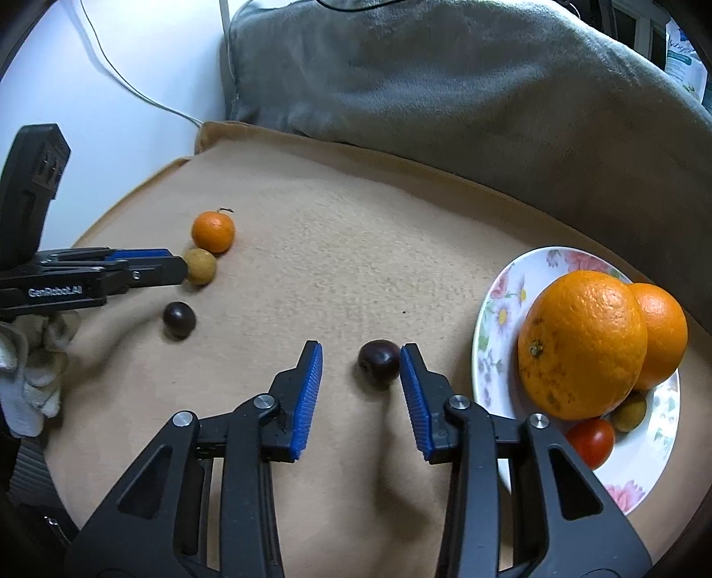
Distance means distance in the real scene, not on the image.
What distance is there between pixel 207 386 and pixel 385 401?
0.335 ft

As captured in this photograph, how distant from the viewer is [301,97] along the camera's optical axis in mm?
259

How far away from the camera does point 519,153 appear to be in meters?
0.163

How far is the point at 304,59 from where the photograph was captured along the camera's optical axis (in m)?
0.220

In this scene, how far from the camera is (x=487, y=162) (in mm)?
187

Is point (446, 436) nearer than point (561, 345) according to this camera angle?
Yes

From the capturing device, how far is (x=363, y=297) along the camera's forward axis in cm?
17.1

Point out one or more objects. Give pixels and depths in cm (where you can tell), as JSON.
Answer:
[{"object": "white cloth", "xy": [31, 383]}, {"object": "floral plate", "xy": [492, 311], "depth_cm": 12.8}, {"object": "red tomato", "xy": [591, 440]}, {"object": "small brown fruit", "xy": [630, 414]}, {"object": "cable", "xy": [134, 89]}]

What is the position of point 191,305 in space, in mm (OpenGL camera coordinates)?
(-120, -17, -172)

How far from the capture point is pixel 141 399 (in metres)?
0.124

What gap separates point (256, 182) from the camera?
26.1 centimetres

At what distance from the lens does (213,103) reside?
31.2cm

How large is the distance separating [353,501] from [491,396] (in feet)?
0.263

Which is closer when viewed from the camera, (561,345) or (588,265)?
(561,345)

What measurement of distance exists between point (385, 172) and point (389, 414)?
0.213 metres

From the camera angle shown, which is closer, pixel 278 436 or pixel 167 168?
pixel 278 436

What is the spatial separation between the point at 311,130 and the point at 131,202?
0.268m

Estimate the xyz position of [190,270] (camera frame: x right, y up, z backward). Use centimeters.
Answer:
(-12.1, 0.8, -17.2)
